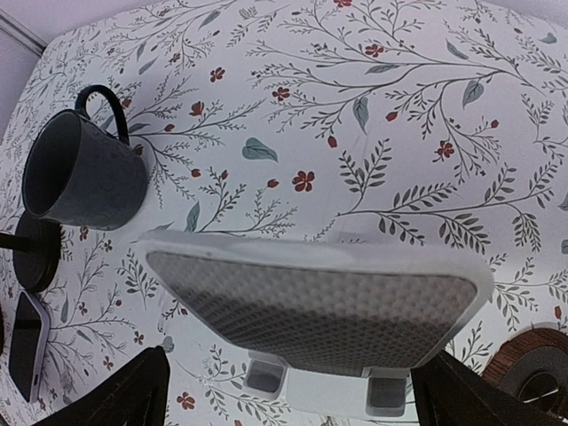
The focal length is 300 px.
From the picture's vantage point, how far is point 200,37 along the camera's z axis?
0.939 feet

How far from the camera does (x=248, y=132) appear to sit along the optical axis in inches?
9.45

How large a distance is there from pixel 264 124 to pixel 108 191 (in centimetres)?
13.6

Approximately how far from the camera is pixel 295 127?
0.754 feet

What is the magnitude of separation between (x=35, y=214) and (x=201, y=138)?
154 millimetres

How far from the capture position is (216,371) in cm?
20.4

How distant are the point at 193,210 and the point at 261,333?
184mm

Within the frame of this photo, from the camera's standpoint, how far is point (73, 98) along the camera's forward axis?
0.34 m

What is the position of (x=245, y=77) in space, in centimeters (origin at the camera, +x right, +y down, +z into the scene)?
(-3.6, -12.1, 25.5)

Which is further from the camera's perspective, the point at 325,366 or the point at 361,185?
the point at 361,185

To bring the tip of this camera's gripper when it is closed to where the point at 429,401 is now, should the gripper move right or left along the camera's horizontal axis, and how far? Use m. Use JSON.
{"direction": "right", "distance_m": 0.046}

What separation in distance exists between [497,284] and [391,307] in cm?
17.7

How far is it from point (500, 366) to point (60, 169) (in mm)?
388

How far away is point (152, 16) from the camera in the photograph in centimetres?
32.8

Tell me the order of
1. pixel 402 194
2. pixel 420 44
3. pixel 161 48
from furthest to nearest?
pixel 161 48 → pixel 420 44 → pixel 402 194

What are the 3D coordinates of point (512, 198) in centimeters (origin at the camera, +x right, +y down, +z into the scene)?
(16.3, -0.9, 17.5)

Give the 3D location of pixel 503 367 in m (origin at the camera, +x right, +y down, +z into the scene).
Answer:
(0.146, 0.104, 0.147)

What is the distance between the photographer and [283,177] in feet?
0.73

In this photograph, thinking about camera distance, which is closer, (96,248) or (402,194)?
(402,194)

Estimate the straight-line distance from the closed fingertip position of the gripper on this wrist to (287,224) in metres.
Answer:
0.13

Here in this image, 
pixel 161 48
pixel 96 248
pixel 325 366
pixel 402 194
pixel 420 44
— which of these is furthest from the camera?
pixel 161 48

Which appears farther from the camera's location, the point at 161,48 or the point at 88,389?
the point at 161,48

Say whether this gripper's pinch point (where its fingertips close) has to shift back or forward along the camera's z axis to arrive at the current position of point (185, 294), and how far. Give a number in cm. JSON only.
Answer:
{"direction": "back", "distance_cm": 3.5}

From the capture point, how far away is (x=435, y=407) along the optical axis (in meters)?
0.07

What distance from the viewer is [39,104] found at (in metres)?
0.37

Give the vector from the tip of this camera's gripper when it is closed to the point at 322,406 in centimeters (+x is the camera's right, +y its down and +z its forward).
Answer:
(2.4, 8.2, 8.5)

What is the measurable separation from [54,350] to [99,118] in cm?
27.9
